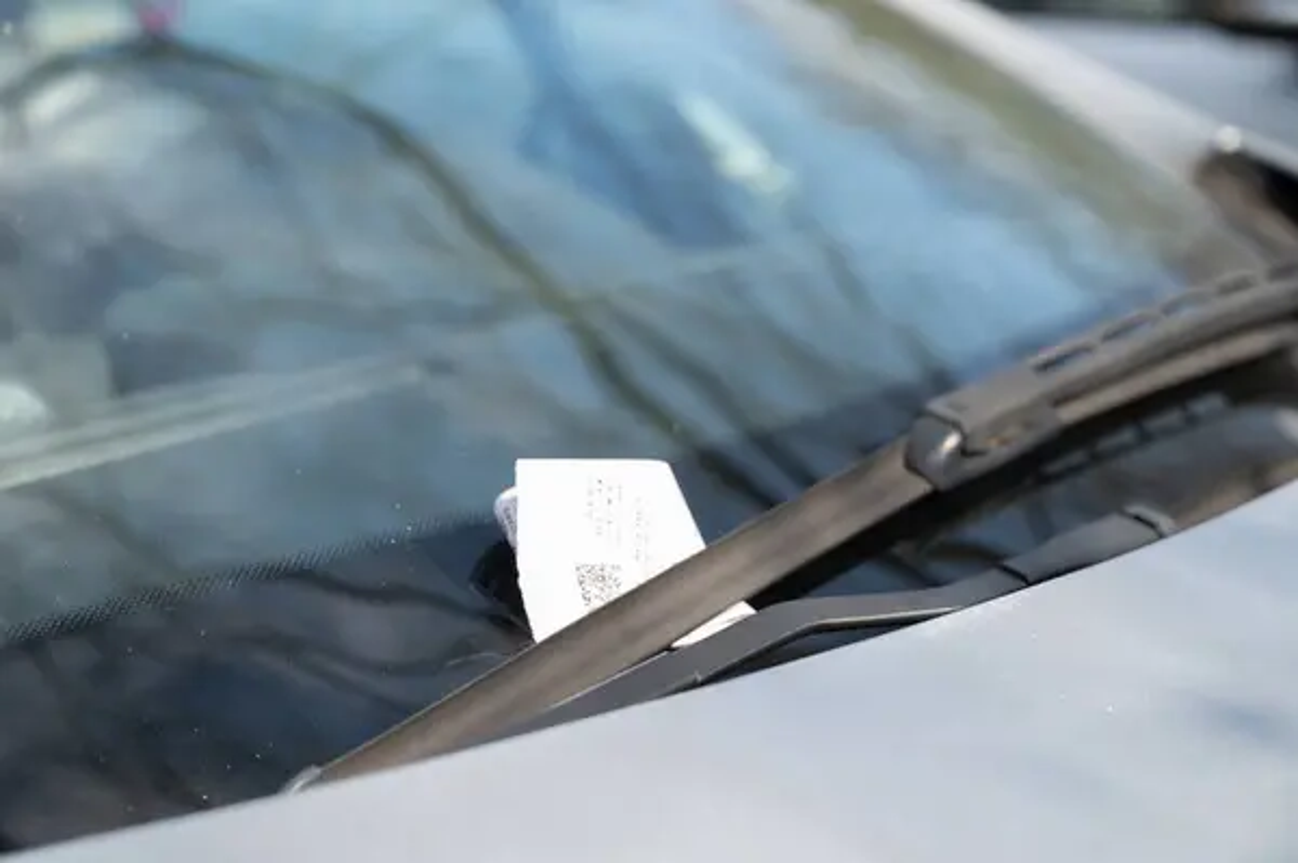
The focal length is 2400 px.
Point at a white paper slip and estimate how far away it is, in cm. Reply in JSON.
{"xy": [598, 537], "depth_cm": 105.4}
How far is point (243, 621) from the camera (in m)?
1.005
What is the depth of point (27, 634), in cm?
97.9
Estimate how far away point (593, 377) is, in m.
1.147
